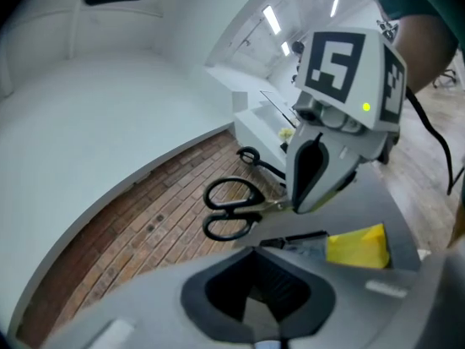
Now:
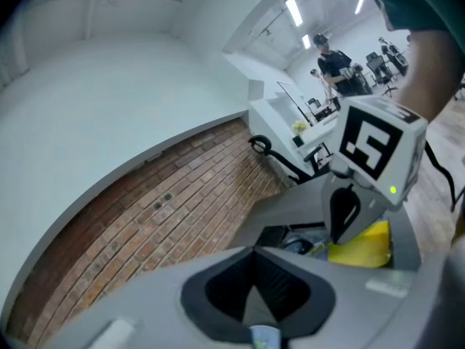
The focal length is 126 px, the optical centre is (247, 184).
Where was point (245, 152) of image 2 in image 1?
[234, 164]
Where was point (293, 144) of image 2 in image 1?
[281, 151]
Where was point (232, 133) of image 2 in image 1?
[220, 147]
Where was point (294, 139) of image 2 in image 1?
[282, 146]
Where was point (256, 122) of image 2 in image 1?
[243, 133]
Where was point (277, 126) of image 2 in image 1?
[264, 135]
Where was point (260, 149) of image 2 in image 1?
[249, 159]
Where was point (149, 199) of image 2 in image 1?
[141, 222]
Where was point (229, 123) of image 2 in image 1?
[216, 137]
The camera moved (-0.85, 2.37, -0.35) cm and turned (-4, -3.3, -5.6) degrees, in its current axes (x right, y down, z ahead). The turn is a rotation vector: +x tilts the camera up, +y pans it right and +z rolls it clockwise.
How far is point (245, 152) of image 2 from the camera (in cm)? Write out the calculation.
Match in image 1: (234, 164)
Lens distortion: small
Corrected for the turn = (234, 164) rotated by (4, 3.3, 5.6) degrees = (244, 154)
Parallax in y = 154 − 152 = 2 px, too small to triangulate
Estimated depth ≈ 113.5 cm
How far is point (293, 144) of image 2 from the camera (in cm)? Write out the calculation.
Match in image 1: (281, 151)
Lens distortion: small
Corrected for the turn = (281, 151) rotated by (4, 3.3, 5.6) degrees = (293, 145)
Parallax in y = 145 − 144 = 1 px, too small to triangulate
Estimated depth ≈ 142.6 cm
